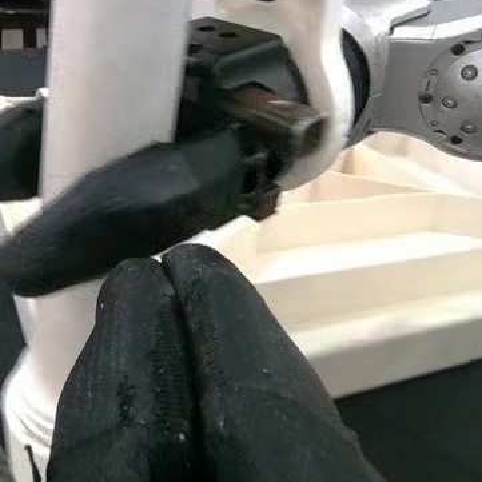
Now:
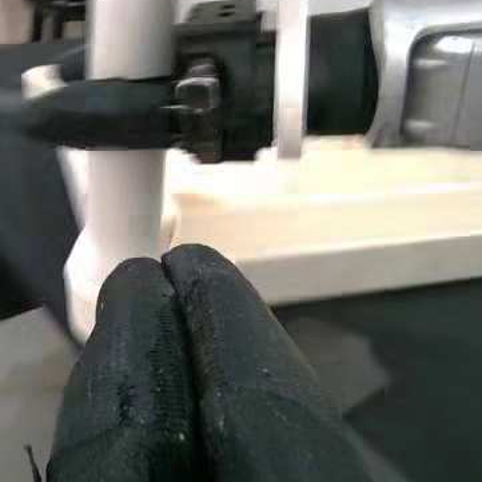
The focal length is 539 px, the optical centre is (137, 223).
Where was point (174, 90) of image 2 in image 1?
moved
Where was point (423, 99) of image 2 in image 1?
moved
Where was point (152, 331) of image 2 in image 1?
on the gripper
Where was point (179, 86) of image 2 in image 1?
moved
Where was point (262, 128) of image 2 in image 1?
moved
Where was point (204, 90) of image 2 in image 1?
moved
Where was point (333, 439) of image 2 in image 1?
on the gripper
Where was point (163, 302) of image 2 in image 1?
on the gripper
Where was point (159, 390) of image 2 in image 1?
on the gripper
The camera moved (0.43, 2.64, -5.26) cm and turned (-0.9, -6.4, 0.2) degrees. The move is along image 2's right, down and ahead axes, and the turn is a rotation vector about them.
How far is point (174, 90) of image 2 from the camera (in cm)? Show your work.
Same point in image 1: it moved, so can't triangulate
Estimated depth ≈ 20.0 cm
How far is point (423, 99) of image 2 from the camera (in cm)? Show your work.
Same point in image 1: it moved, so can't triangulate
Estimated depth ≈ 18.7 cm
